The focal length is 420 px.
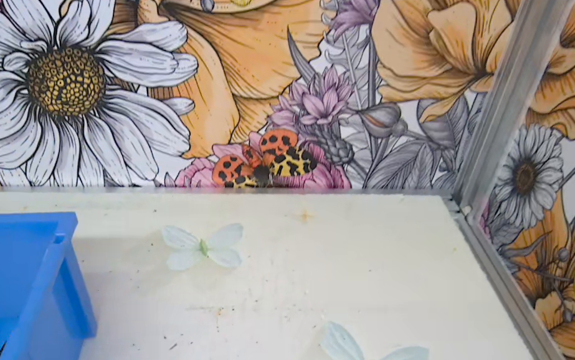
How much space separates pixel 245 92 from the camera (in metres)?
0.580

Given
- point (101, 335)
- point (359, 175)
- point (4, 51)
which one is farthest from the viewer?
point (359, 175)

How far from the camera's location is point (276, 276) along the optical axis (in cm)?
46.9

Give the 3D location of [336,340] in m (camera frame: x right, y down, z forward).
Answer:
(0.049, 0.151, 0.398)

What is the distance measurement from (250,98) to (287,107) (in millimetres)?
51

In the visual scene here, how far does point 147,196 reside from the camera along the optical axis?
1.912ft

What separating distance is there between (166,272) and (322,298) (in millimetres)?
180

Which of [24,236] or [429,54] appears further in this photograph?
[429,54]

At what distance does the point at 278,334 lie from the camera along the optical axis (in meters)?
0.398

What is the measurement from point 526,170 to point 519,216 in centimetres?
5.5

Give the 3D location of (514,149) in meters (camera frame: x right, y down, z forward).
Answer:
(0.296, -0.030, 0.593)

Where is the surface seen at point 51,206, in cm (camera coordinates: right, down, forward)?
(-32.0, 3.5, 54.6)

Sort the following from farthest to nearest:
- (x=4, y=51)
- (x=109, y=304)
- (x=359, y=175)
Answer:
(x=359, y=175), (x=4, y=51), (x=109, y=304)

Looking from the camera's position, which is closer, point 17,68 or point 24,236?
point 24,236

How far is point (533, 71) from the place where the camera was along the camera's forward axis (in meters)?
0.564

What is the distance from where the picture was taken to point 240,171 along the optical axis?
0.636m

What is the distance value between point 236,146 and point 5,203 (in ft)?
1.067

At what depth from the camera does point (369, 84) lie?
590mm

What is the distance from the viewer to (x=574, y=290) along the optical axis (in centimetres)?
46.0

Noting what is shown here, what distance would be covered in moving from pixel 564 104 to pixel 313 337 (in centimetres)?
37.4

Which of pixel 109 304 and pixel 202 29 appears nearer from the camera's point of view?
pixel 109 304

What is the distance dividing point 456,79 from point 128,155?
17.95 inches

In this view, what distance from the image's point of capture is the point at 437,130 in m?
0.629
